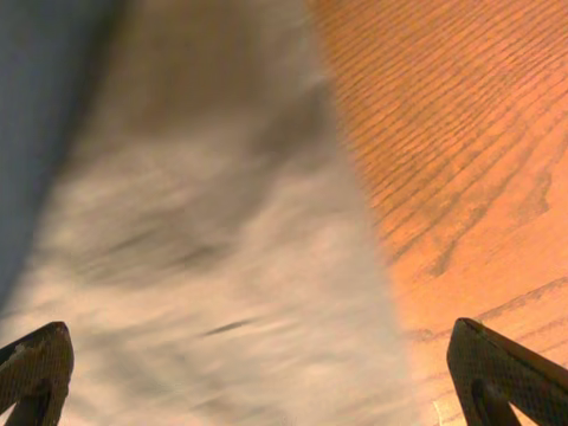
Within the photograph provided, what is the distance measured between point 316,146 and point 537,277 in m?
0.160

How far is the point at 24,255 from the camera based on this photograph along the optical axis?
0.209 meters

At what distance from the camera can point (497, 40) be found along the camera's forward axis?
23.5 centimetres

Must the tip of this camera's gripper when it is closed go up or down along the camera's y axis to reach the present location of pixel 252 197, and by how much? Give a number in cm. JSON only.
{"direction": "up", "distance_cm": 4.4}

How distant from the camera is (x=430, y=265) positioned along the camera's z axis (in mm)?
238

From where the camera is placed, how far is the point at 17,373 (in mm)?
73

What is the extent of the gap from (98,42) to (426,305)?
0.246 meters

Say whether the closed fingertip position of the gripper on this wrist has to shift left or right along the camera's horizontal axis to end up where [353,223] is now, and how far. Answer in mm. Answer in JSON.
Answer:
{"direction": "right", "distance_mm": 48}

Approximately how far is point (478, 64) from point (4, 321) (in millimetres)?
316

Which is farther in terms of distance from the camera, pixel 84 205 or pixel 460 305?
pixel 460 305

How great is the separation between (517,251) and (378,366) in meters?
0.111

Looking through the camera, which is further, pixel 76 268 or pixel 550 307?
pixel 550 307

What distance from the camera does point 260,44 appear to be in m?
0.218

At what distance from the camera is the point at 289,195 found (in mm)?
226

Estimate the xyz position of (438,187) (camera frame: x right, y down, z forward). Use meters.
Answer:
(0.092, -0.015, 0.237)

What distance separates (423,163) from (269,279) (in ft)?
0.377

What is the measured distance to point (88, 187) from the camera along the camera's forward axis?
0.693ft

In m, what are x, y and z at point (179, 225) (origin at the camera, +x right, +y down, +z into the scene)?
(-0.061, 0.007, 0.219)

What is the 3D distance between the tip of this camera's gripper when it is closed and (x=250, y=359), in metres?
0.143

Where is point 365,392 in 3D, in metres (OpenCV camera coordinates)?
(0.048, 0.108, 0.235)

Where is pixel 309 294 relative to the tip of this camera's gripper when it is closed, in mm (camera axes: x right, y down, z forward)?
(22, 14, 135)

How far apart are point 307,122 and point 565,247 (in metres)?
0.178

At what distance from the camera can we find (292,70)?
0.222 metres

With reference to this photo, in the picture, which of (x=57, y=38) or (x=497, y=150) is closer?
(x=57, y=38)

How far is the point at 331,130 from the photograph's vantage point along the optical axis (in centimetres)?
22.7
